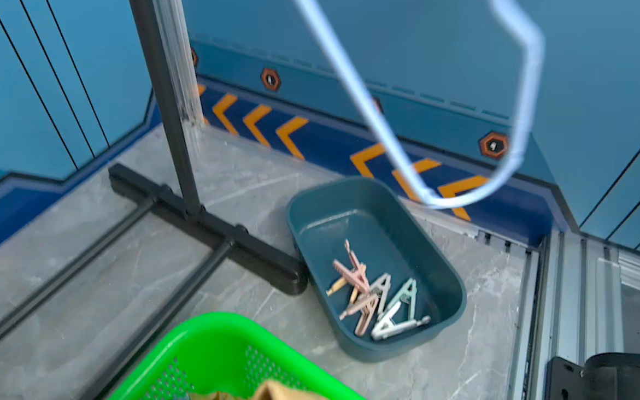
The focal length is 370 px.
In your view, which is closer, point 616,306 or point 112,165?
point 616,306

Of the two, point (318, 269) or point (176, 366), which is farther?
point (318, 269)

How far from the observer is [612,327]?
0.500 meters

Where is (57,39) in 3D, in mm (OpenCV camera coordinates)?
(-405, -232, 540)

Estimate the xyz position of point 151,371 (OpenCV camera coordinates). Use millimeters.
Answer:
(-159, 150, 327)

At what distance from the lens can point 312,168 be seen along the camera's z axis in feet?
2.429

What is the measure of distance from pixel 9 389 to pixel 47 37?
45.6 centimetres

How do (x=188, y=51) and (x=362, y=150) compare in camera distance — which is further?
(x=188, y=51)

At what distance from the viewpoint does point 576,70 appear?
0.476 m

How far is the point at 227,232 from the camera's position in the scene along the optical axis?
1.701ft

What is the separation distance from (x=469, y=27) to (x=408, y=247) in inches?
11.15

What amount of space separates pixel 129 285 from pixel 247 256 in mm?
169

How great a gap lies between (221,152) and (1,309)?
1.337ft

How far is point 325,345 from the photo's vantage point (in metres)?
0.455

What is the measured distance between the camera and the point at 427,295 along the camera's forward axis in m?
0.503

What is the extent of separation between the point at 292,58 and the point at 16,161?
46.7cm

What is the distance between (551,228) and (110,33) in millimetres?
791

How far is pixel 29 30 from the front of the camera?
1.644ft

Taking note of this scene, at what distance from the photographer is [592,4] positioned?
1.424 feet

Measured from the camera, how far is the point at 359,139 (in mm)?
681

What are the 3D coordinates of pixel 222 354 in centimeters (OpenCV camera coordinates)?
(-10.6, 15.5, 38.2)

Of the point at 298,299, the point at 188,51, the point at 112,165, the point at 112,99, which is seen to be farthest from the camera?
the point at 188,51

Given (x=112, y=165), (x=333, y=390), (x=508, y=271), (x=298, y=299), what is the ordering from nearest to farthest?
(x=333, y=390), (x=298, y=299), (x=508, y=271), (x=112, y=165)
